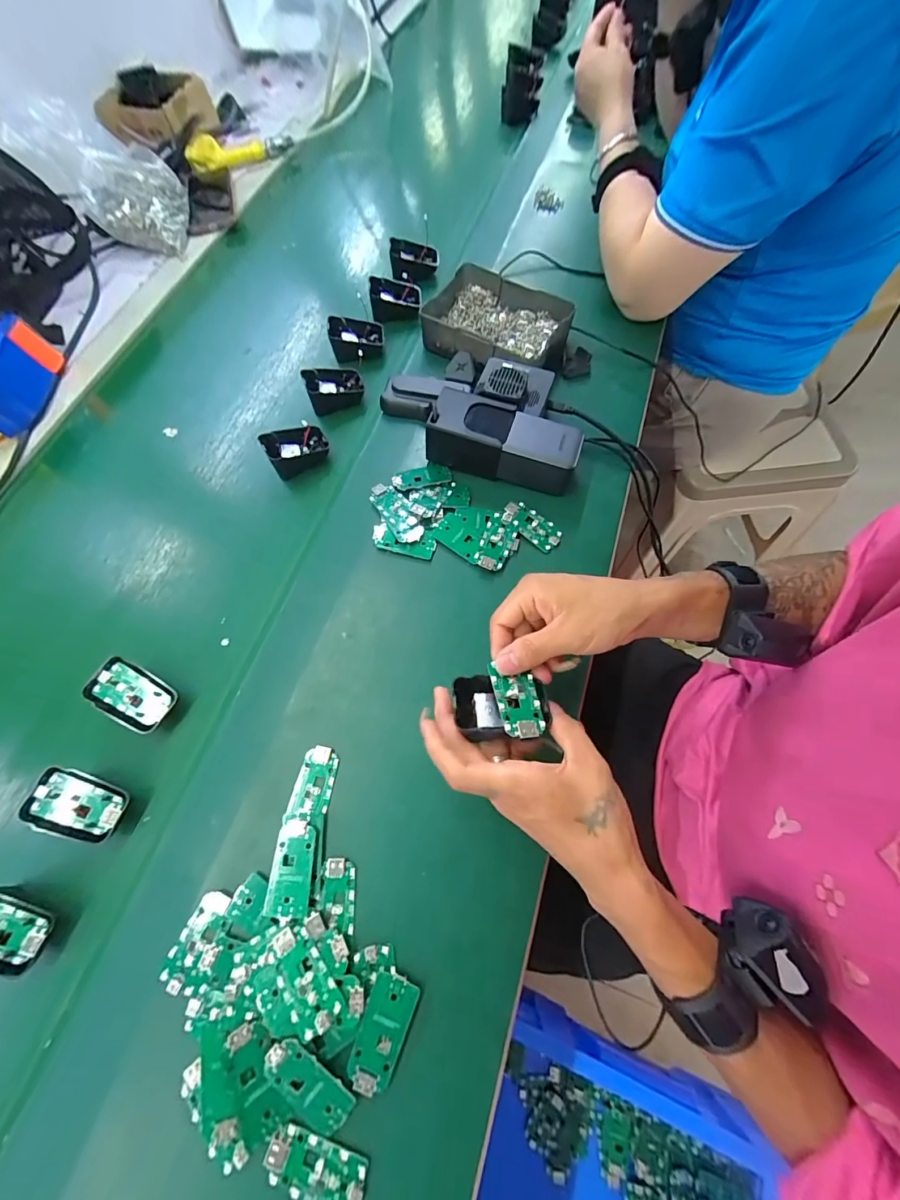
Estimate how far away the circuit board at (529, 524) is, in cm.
44.2
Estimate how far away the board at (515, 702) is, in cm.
30.7
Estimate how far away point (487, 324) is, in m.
0.508
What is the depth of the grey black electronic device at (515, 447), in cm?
45.0
